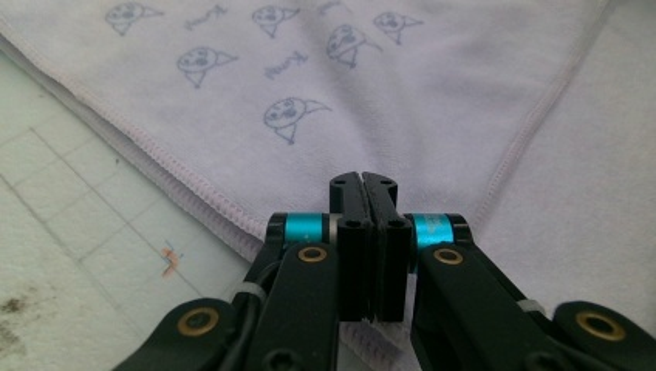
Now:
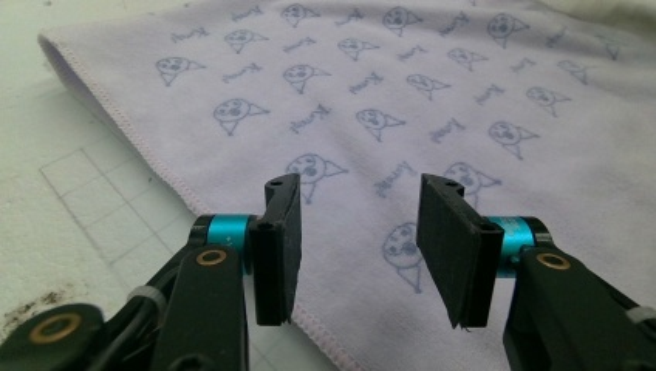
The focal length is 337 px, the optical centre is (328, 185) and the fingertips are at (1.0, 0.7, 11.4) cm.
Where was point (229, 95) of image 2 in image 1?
[193, 43]
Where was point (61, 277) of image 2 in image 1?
[21, 280]
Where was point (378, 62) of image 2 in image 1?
out of view
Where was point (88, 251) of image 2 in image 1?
[52, 248]
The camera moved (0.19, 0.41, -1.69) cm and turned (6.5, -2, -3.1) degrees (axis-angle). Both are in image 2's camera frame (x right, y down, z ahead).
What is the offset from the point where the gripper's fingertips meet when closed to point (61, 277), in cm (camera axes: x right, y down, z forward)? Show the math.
Same point in image 1: (21, 280)
Lens distortion: small
Without the rotation = (21, 280) rotated by (-6.5, 2, 3.1) degrees = (26, 302)
Parallax in x = 26 − 61 = -35 px
Pixels from centre = 26 − 328 = -302 px
Depth = (focal length × move right − pixels from centre × move ahead) ÷ parallax = (337 × 0.19 − (-302) × (-1.69)) ÷ (-35) = (64.03 − 510.38) ÷ (-35) = -446.35 ÷ (-35) = 12.8 cm
Right of the camera = (x − centre x) × depth ÷ focal length = (61 − 328) × 12.8 ÷ 337 = -10.1 cm
Down from the camera = (y − centre y) × depth ÷ focal length = (277 − 185) × 12.8 ÷ 337 = 3.5 cm
Offset = (right, down, depth) − fingertips = (-10.1, 3.5, 12.8) − (1.0, 0.7, 11.4) = (-11.1, 2.8, 1.4) cm
Would the fingertips close on that exact spot? no
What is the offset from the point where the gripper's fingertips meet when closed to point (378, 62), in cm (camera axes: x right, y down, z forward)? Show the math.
Same point in image 1: out of view, so can't triangulate
Depth ≈ 23.6 cm
Right of the camera = (x − centre x) × depth ÷ focal length = (378 − 328) × 23.6 ÷ 337 = 3.5 cm
Down from the camera = (y − centre y) × depth ÷ focal length = (62 − 185) × 23.6 ÷ 337 = -8.6 cm
Offset = (right, down, depth) − fingertips = (3.5, -8.6, 23.6) − (1.0, 0.7, 11.4) = (2.5, -9.3, 12.2) cm
Would the fingertips close on that exact spot? no
